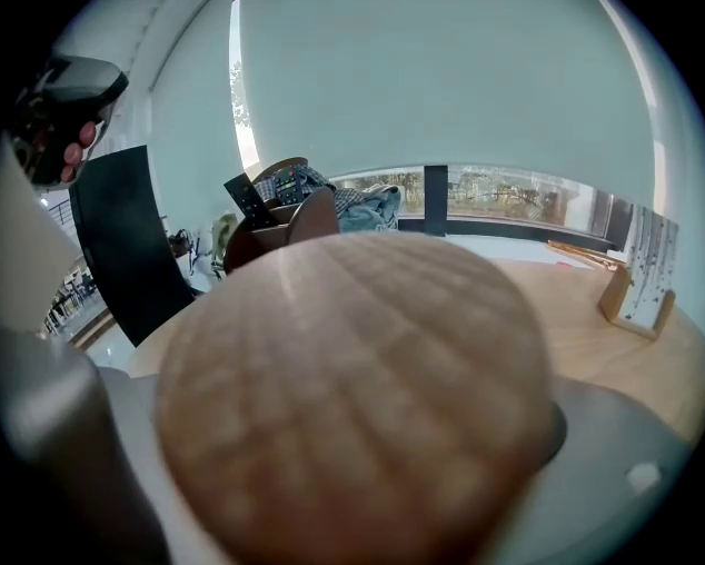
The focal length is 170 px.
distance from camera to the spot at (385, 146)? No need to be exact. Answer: 44 centimetres
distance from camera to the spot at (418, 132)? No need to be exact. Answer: 37 centimetres
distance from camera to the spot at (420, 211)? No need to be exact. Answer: 62 centimetres
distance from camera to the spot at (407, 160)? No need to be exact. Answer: 44 centimetres
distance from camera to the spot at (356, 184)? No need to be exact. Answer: 63 centimetres
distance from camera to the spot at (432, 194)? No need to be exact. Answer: 47 centimetres
